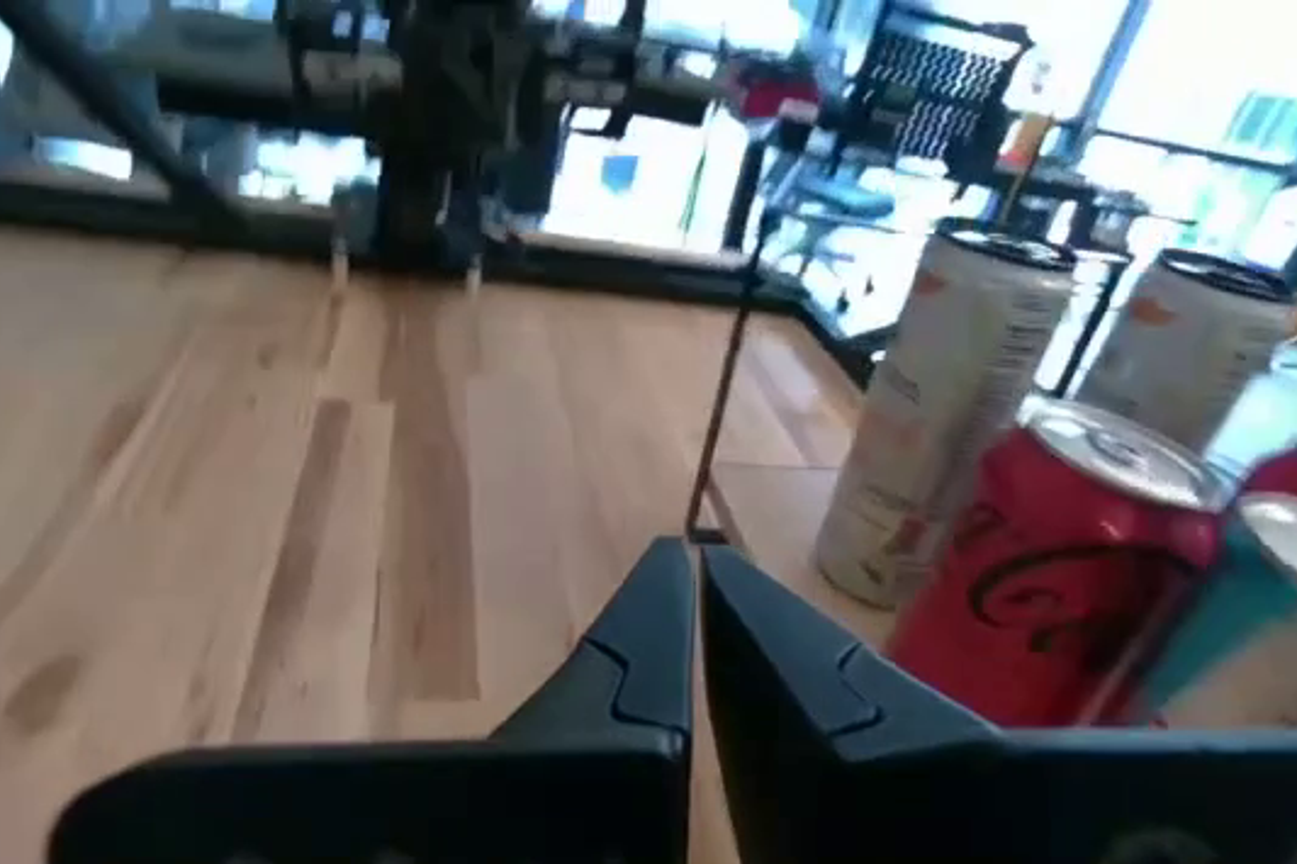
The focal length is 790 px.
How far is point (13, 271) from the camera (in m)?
0.535
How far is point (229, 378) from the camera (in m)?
0.477
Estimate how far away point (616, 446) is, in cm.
50.2
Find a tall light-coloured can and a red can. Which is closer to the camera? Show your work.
Tall light-coloured can: pixel (989, 303), depth ≈ 26.8 cm
Red can: pixel (1079, 556), depth ≈ 21.0 cm
Comparison: 21.0 < 26.8
Answer: red can
